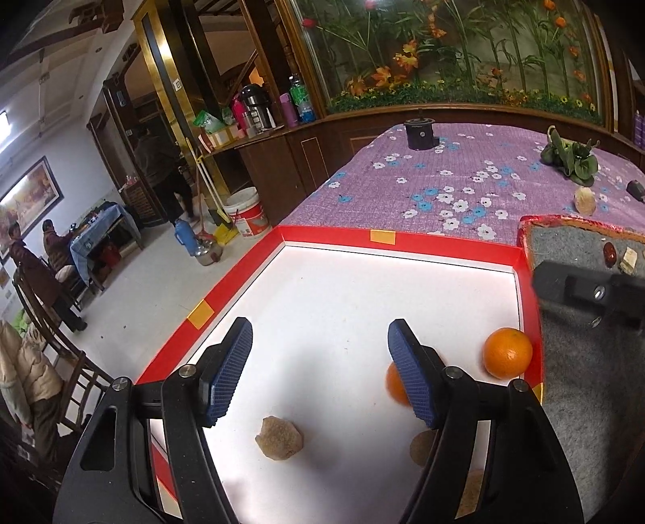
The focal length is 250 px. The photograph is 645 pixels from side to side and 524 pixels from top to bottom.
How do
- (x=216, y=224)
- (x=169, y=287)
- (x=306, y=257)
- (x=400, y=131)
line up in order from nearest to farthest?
(x=306, y=257)
(x=400, y=131)
(x=169, y=287)
(x=216, y=224)

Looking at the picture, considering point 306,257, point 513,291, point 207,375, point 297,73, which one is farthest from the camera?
point 297,73

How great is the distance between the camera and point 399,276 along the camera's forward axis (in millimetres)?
212

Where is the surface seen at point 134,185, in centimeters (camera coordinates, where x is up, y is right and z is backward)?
(123.7, -291.2, -297.1)

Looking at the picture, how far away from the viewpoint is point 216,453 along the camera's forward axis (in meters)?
0.121

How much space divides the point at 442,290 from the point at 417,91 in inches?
52.67

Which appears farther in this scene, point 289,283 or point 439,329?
point 289,283

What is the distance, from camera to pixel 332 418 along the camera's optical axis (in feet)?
0.427

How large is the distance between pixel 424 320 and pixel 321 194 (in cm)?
26.7

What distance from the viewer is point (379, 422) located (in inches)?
4.76

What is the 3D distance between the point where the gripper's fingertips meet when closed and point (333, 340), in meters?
0.054

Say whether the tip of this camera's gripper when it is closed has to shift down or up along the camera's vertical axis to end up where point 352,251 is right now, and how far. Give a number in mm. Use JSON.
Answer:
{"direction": "up", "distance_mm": 48}

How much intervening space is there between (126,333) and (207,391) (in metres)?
2.169

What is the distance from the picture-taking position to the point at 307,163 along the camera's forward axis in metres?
1.465

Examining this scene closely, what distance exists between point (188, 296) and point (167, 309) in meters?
0.211

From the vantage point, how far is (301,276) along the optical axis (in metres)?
0.247

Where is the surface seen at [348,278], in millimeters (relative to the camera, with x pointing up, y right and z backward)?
(-14, 27, -227)

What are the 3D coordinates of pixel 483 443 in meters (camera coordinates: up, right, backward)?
(-0.100, 0.092, -0.087)

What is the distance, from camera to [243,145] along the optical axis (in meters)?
1.489

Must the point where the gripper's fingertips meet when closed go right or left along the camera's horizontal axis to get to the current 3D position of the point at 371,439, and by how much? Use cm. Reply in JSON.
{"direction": "right", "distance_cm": 3.0}

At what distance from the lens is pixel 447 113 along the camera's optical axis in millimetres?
973

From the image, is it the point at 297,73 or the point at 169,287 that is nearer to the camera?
the point at 297,73

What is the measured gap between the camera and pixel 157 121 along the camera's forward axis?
312.6cm

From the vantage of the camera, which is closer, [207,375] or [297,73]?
[207,375]

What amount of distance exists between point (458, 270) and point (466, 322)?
5.7 cm

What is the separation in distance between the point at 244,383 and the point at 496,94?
59.61 inches

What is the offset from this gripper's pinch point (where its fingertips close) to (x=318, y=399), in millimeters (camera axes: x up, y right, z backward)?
(-53, 0, -13)
